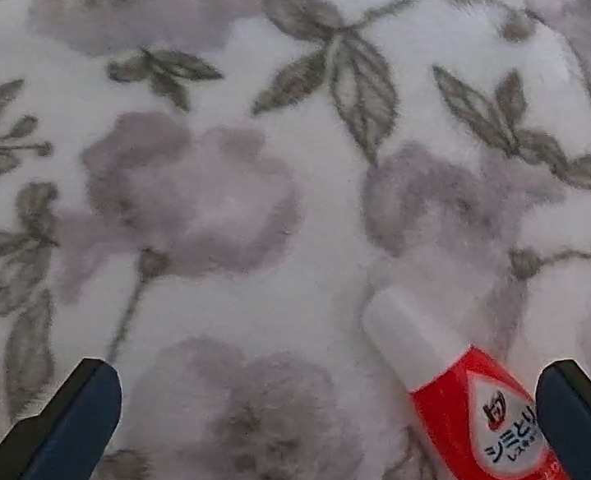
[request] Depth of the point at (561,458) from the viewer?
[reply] ~0.090 m
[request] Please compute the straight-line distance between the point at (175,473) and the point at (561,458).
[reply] ~0.096 m
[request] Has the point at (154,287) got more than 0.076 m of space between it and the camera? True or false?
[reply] true
